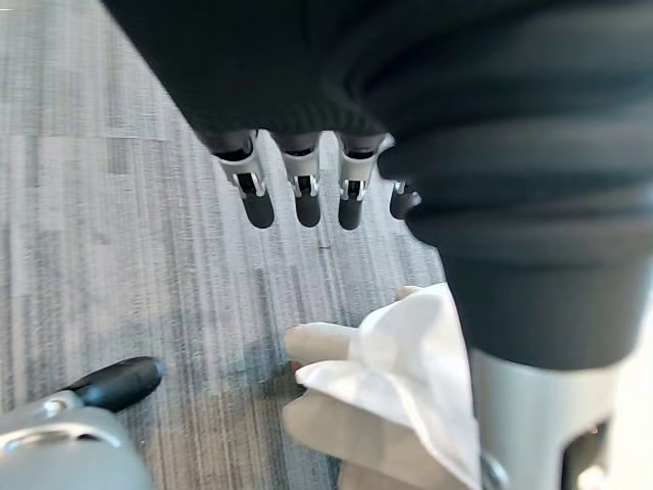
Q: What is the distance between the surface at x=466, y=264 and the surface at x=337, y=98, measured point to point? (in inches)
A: 1.9in.
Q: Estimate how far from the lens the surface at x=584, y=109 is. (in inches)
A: 1.8in.
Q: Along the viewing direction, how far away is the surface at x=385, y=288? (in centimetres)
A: 70.4cm.
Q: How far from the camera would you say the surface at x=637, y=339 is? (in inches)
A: 2.5in.
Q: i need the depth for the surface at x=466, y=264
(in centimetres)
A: 6.8cm.
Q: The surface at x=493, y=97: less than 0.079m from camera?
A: Yes.
